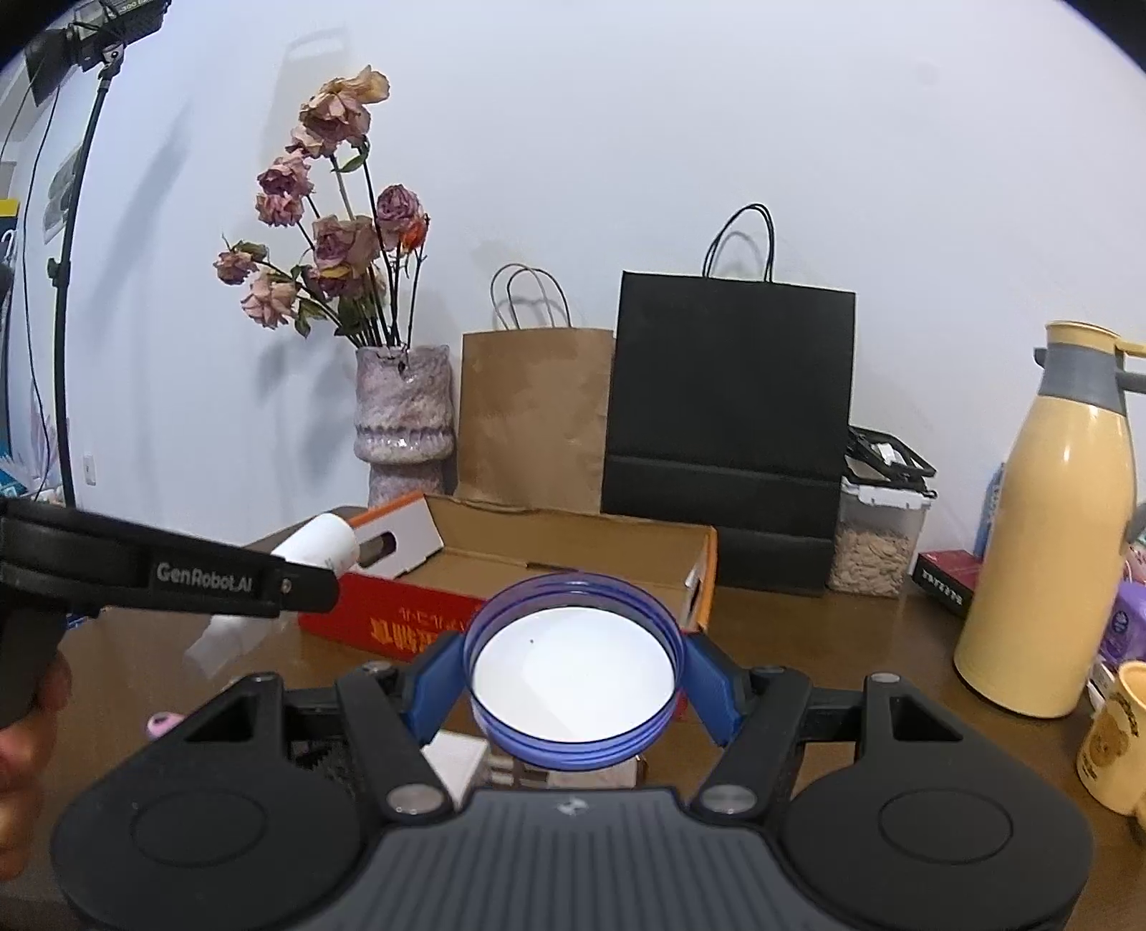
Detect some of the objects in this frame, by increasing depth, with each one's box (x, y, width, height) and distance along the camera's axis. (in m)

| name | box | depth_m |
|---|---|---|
| dried pink flower | [299, 90, 72, 66] | 0.349 |
| dried pink flower | [319, 66, 71, 39] | 0.349 |
| dried pink flower | [258, 150, 56, 48] | 0.428 |
| dried pink flower | [286, 124, 51, 34] | 0.440 |
| dried pink flower | [376, 185, 48, 66] | 0.469 |
| dried pink flower | [313, 216, 68, 61] | 0.486 |
| clear plastic food container | [829, 428, 106, 169] | 0.487 |
| red cardboard box | [912, 550, 70, 69] | 0.489 |
| dried pink flower | [316, 263, 50, 36] | 0.505 |
| black paper bag | [602, 204, 253, 390] | 0.516 |
| dried pink flower | [241, 271, 57, 58] | 0.519 |
| dried pink flower | [256, 191, 48, 35] | 0.524 |
| dried pink flower | [214, 249, 42, 36] | 0.575 |
| red cardboard box | [299, 494, 417, 167] | 0.581 |
| flower vase | [355, 346, 99, 161] | 0.614 |
| brown paper bag | [456, 264, 158, 249] | 0.620 |

